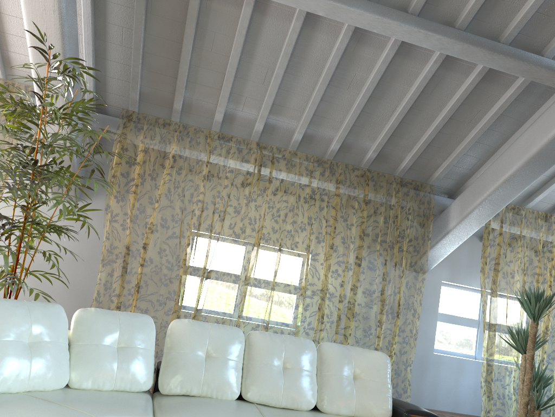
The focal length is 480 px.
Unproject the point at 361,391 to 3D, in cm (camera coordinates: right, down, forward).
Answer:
(52, 114, 299)

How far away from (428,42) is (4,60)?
3877 millimetres

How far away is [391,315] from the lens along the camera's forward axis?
10133 mm

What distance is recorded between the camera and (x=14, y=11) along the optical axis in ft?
13.6

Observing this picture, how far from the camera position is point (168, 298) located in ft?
34.2

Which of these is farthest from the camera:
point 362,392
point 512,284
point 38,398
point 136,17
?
point 512,284

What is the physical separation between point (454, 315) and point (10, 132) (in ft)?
18.3

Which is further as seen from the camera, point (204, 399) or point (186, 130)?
point (186, 130)

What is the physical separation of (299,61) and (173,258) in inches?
267

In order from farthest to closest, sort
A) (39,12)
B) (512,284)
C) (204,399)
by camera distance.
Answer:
(512,284), (39,12), (204,399)

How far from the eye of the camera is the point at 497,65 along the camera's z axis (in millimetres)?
3993

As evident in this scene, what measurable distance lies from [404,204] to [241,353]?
8.53m

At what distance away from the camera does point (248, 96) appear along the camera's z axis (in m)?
4.75

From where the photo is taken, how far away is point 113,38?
4.31 meters

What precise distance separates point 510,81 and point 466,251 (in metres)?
2.69

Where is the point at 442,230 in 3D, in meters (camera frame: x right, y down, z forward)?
(1.90, 0.25, 5.54)

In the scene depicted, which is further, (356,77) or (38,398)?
(356,77)

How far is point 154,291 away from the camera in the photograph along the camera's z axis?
1031cm

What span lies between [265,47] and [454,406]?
4.94 metres

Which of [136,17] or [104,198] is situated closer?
[136,17]

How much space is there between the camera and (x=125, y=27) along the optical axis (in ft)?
13.8

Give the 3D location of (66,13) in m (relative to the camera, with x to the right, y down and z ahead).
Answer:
(-1.55, -1.43, 3.54)

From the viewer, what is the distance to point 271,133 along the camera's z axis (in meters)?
5.15
